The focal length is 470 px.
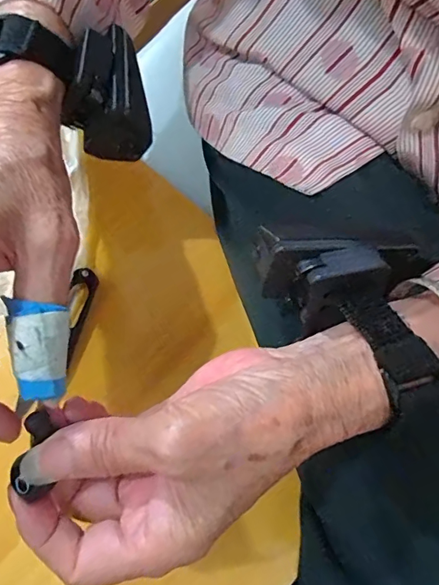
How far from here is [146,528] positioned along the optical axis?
0.173 m

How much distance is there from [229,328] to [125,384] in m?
0.074

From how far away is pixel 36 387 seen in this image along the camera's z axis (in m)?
0.169

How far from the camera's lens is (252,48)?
0.290 m

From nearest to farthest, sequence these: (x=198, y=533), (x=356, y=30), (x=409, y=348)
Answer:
(x=198, y=533) → (x=409, y=348) → (x=356, y=30)

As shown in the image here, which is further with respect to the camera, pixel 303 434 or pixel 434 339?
pixel 434 339

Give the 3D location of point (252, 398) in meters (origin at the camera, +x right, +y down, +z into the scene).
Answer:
(0.011, 0.038, 0.173)

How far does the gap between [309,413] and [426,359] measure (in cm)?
5.1

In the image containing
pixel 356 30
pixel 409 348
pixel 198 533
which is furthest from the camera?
pixel 356 30

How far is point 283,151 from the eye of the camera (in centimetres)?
28.1

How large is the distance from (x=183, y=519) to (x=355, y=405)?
7.5cm

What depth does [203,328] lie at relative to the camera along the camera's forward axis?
30.2 centimetres

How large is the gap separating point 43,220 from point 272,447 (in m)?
0.118

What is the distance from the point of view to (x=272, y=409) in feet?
0.561

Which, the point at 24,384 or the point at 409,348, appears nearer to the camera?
the point at 24,384

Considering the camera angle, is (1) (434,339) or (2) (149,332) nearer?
(1) (434,339)

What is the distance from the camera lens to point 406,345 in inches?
7.61

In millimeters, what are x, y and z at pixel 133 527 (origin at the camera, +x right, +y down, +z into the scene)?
(-33, 88, 176)

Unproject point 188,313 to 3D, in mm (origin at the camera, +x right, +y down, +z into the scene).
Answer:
(-21, 14, 305)

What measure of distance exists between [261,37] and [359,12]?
5.7 cm

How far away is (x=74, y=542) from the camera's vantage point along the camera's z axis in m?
0.178

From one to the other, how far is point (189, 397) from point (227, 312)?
0.132m

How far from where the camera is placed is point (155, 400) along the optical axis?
284 millimetres
